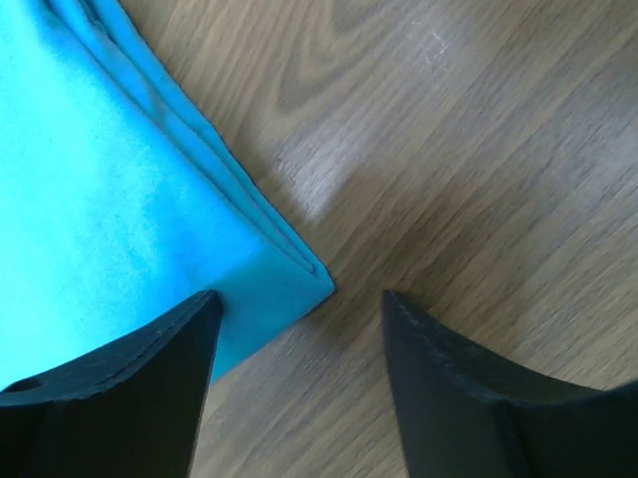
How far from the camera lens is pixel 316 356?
16.2 cm

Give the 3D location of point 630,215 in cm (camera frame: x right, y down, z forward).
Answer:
(8.7, -0.7, 12.4)

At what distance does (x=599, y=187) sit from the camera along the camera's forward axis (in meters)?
0.125

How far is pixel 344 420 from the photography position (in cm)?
16.4

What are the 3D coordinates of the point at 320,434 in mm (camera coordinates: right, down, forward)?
(0, 74, 168)

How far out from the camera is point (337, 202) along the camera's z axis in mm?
148

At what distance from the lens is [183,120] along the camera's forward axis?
0.480 ft

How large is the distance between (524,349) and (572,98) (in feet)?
0.248

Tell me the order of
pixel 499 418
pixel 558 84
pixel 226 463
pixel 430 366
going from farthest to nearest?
pixel 226 463
pixel 558 84
pixel 430 366
pixel 499 418

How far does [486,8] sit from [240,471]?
0.189m

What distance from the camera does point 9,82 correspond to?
14.8 centimetres

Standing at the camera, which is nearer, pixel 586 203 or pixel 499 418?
pixel 499 418

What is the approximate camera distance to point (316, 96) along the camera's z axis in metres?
0.143

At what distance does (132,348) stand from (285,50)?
101 millimetres

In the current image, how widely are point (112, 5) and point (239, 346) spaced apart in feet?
0.405

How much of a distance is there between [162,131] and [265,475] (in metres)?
0.139

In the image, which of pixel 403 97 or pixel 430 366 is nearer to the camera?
pixel 430 366

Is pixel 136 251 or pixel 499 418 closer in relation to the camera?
pixel 499 418

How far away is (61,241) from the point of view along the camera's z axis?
0.507 ft

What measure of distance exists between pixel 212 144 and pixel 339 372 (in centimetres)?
9.1

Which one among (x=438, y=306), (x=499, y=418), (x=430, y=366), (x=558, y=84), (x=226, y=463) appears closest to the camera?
(x=499, y=418)

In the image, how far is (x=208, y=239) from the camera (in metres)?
0.139

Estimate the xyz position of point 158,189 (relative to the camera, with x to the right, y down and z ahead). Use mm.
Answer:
(-49, -15, 137)
